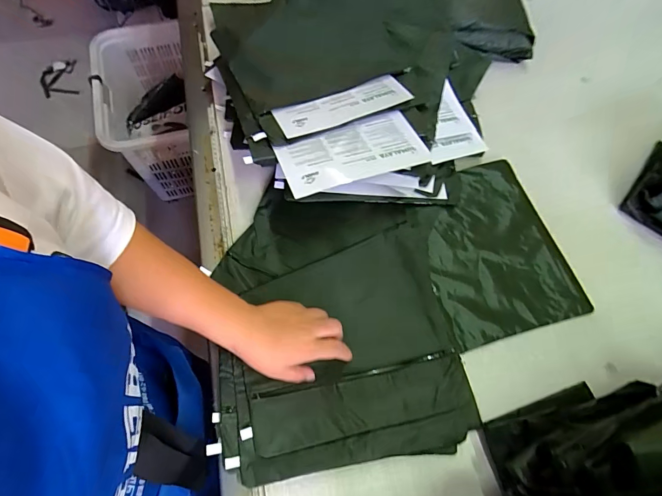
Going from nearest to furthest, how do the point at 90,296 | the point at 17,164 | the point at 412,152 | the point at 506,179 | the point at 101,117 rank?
1. the point at 90,296
2. the point at 17,164
3. the point at 412,152
4. the point at 506,179
5. the point at 101,117

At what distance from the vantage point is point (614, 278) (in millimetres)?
537

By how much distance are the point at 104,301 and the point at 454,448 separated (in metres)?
0.405

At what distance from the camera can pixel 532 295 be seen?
0.529 metres

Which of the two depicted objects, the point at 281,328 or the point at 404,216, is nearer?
the point at 281,328

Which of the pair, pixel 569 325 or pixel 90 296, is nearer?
pixel 90 296

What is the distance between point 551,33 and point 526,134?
35.2 cm

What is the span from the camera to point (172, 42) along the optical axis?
1.364 metres

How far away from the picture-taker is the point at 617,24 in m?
0.904

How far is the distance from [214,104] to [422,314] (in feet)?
1.614

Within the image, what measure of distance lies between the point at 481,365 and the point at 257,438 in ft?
0.977

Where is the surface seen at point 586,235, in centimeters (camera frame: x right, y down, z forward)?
(38.3, -1.7, 57.0)

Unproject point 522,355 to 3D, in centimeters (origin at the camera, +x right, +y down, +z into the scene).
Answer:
(25.2, 14.4, 48.5)

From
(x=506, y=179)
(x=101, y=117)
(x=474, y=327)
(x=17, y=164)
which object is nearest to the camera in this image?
(x=17, y=164)

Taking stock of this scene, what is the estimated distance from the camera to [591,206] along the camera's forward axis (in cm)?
59.6

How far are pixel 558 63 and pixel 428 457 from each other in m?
0.784

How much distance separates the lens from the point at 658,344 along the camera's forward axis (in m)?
0.497

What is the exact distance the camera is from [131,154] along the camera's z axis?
1.233m

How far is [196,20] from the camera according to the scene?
0.731 meters

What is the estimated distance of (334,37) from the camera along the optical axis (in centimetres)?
78.5

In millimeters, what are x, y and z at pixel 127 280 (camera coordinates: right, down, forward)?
(-197, 33, 342)

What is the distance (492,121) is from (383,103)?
0.215 m

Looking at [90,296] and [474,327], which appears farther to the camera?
[474,327]
